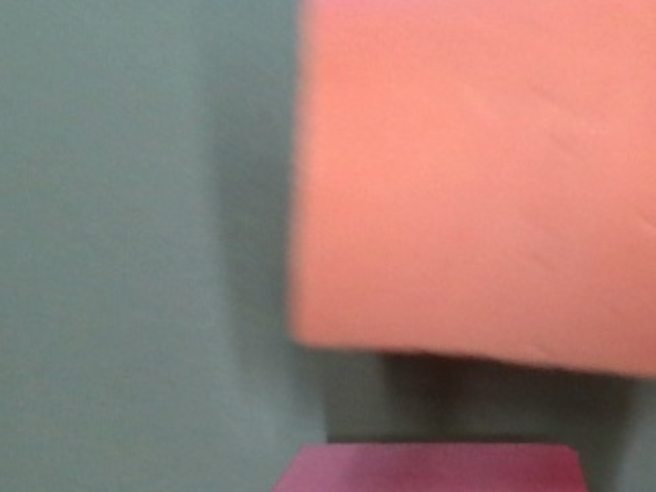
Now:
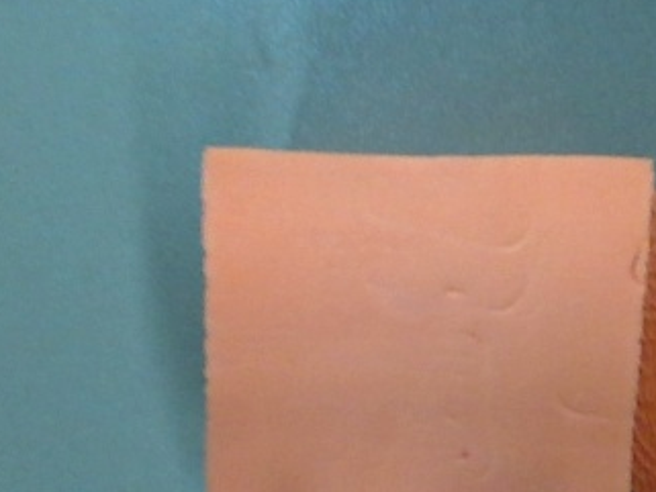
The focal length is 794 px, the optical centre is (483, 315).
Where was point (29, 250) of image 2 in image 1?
[77, 48]
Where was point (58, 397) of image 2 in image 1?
[109, 197]
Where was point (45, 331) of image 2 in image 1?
[95, 132]
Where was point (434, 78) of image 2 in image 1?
out of view
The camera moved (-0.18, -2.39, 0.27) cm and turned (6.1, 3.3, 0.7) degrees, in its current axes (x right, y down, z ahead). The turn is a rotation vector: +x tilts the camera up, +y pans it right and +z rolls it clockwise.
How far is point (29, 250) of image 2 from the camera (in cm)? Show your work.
In image 1: (77, 48)
Lens distortion: small
Corrected for the turn = (77, 48) rotated by (-6.1, -3.3, -0.7) degrees = (28, 138)
Parallax in y = 138 - 250 = -112 px
Pixels from centre = 138 - 315 = -177 px
Depth = (focal length × move down - pixels from centre × move ahead) / parallax = (794 × (-2.39) - (-177) × 0.27) / (-112) = (-1897.66 - (-47.79)) / (-112) = -1849.87 / (-112) = 16.5 cm
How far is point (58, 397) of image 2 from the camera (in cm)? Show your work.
In image 1: (109, 197)
Lens distortion: small
Corrected for the turn = (109, 197) rotated by (-6.1, -3.3, -0.7) degrees = (55, 285)
Parallax in y = 285 - 397 = -112 px
Pixels from centre = 285 - 315 = -30 px
Depth = (focal length × move down - pixels from centre × move ahead) / parallax = (794 × (-2.39) - (-30) × 0.27) / (-112) = (-1897.66 - (-8.1)) / (-112) = -1889.56 / (-112) = 16.9 cm
